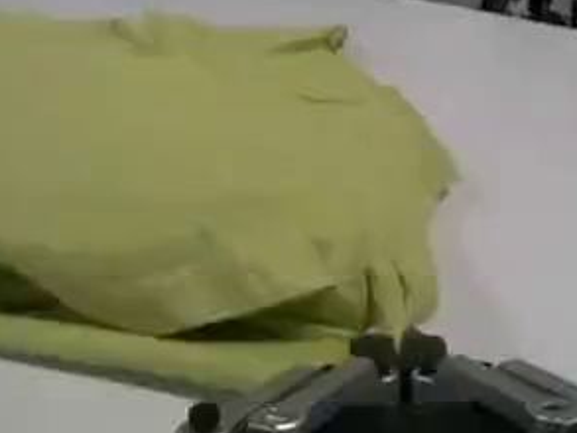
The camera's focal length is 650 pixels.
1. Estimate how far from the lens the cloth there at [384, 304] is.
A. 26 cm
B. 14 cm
A.
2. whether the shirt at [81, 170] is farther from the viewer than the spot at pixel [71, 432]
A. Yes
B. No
A.
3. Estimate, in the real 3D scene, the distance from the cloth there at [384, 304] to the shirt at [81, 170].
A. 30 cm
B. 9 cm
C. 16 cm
C.
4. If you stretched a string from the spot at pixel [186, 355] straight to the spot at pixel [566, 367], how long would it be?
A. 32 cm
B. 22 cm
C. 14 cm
C.
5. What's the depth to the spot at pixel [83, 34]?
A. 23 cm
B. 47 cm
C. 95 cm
B.
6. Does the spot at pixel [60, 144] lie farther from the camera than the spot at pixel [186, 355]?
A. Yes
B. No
A.
